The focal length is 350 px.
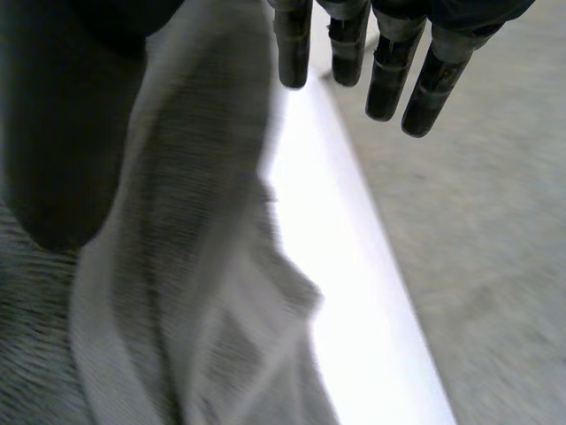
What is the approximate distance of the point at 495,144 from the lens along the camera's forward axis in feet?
1.921

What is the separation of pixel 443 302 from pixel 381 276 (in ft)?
0.407

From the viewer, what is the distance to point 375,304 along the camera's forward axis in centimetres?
46.6

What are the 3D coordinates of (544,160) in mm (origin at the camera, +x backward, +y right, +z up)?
(-536, 411, 76)

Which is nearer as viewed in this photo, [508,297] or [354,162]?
[508,297]

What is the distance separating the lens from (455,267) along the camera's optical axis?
1.873 ft

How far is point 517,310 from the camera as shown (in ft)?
1.654

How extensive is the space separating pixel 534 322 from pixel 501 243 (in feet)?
0.391

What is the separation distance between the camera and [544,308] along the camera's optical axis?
0.487m

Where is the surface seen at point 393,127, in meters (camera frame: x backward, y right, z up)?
(-0.717, 0.235, 0.170)

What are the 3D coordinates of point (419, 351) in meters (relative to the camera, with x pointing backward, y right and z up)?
(-0.523, 0.211, -0.215)

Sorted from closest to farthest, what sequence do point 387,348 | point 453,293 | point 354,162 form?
point 387,348 < point 453,293 < point 354,162

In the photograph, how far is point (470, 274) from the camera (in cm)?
55.4

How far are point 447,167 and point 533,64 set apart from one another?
218 mm

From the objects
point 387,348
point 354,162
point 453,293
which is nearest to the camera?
point 387,348

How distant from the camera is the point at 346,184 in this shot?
61.9 cm

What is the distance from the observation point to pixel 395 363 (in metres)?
0.433

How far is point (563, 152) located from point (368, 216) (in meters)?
0.308

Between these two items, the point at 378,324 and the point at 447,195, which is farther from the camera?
the point at 447,195

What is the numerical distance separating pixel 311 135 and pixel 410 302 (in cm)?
33.0

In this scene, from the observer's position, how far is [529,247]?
51.7cm

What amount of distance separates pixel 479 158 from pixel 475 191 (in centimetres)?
5.9

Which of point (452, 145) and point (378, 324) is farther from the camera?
point (452, 145)
